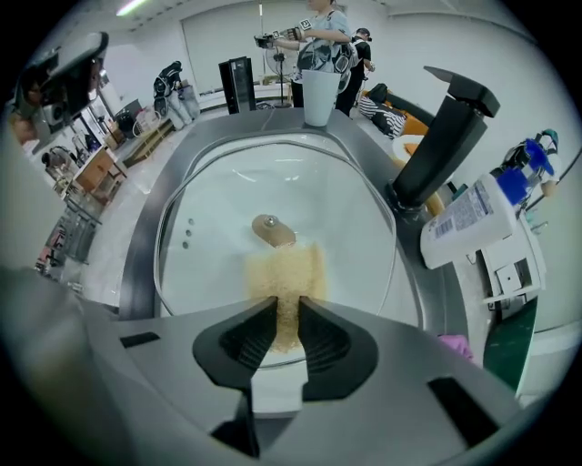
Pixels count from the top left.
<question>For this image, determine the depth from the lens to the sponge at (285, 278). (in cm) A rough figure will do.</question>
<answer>around 10cm</answer>
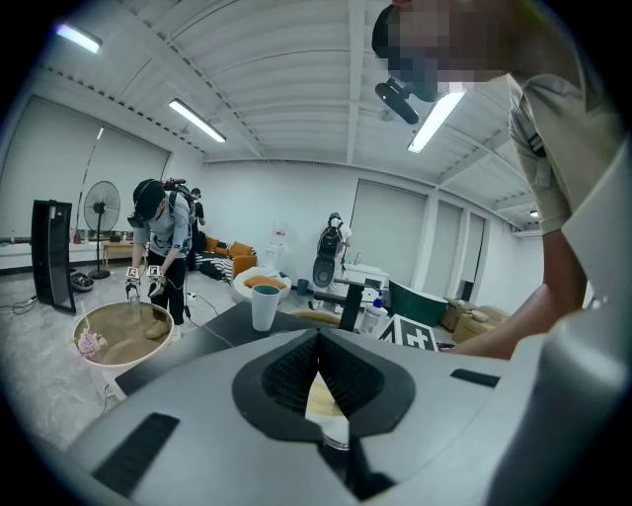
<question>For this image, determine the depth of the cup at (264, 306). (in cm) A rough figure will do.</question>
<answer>around 38cm</answer>
